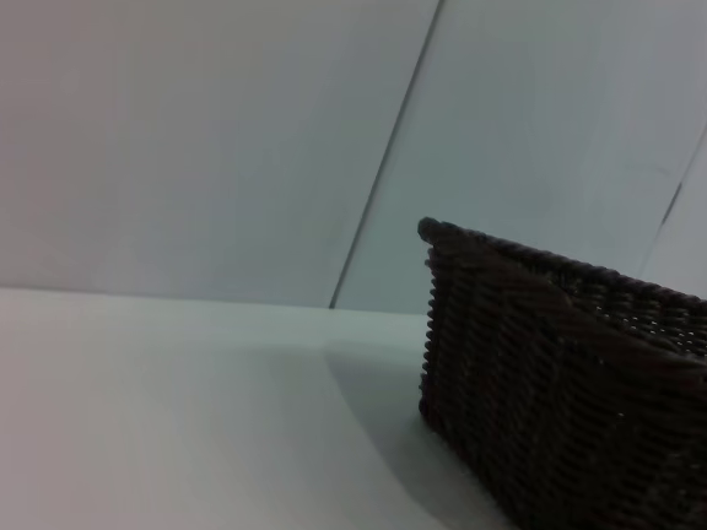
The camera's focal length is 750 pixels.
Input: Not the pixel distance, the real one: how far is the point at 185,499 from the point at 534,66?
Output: 415 millimetres
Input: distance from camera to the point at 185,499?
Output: 319 millimetres
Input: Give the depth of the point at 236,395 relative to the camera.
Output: 416 millimetres
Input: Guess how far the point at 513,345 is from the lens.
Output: 368 millimetres
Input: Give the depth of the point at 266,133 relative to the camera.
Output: 482 millimetres
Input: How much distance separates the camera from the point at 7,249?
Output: 431 millimetres
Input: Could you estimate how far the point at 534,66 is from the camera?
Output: 575 millimetres
